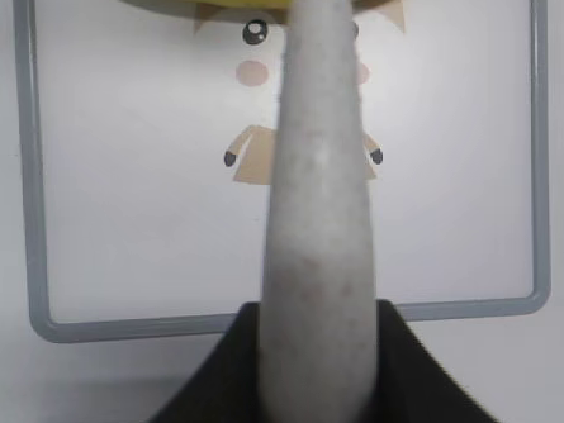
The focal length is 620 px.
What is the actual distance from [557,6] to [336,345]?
234 millimetres

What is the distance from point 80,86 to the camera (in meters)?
0.258

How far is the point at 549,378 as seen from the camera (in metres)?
0.272

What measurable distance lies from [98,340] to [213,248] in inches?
2.35

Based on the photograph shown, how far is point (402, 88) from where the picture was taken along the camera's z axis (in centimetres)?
26.2

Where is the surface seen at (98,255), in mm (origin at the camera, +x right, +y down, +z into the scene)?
(-74, 18, 259)

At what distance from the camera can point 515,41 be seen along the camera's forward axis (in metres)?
0.263

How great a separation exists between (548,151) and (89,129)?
19.4 cm

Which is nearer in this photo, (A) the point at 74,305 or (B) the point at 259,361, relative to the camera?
(B) the point at 259,361

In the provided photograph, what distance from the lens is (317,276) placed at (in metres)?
0.093

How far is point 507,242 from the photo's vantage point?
10.45 inches

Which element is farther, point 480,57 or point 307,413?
point 480,57

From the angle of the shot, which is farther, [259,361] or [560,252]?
[560,252]

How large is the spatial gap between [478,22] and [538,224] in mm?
91

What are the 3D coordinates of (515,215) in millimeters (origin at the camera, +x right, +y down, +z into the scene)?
(102, 2, 265)

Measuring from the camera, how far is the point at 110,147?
258 millimetres

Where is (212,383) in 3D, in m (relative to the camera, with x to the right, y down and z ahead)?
(-0.010, 0.025, 0.091)

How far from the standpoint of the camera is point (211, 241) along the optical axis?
0.260 meters

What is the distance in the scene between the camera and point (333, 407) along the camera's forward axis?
3.59 inches

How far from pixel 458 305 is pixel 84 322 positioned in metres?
0.157

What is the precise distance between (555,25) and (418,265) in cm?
12.1
